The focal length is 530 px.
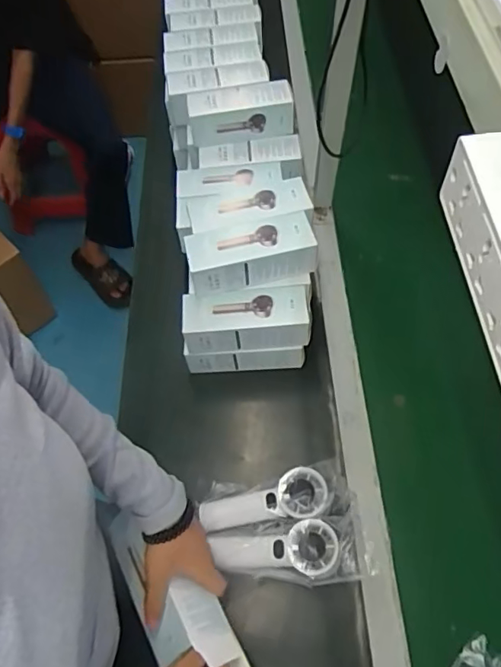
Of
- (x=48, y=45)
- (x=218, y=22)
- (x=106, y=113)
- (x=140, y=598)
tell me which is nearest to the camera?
(x=140, y=598)

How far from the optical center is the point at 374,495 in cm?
65.3

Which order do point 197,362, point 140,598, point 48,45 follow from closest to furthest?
1. point 140,598
2. point 197,362
3. point 48,45

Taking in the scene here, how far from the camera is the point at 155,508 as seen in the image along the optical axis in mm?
518

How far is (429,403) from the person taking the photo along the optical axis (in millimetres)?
737

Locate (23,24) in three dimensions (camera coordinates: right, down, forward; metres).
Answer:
(-0.589, -0.801, 1.336)

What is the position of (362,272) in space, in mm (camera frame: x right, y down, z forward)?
(193, -105, 906)

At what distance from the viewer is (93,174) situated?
1563 mm

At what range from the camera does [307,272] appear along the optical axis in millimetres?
698

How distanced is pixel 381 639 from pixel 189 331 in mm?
414

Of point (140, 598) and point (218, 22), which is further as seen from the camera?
point (218, 22)

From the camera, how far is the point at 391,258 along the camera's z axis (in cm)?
89.9

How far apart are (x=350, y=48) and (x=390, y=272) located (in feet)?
1.164

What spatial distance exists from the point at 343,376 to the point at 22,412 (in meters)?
0.530

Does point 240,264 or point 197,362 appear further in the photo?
point 197,362

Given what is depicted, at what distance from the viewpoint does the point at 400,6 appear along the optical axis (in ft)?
2.334

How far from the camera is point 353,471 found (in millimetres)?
668

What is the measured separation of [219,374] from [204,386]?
0.028 metres

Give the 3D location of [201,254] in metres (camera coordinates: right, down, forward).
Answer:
(-0.062, -0.100, 0.662)

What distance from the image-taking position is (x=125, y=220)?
1.603m

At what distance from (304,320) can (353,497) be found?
225mm

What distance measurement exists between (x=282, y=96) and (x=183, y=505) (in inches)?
24.04

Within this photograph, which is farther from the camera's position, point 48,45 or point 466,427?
point 48,45
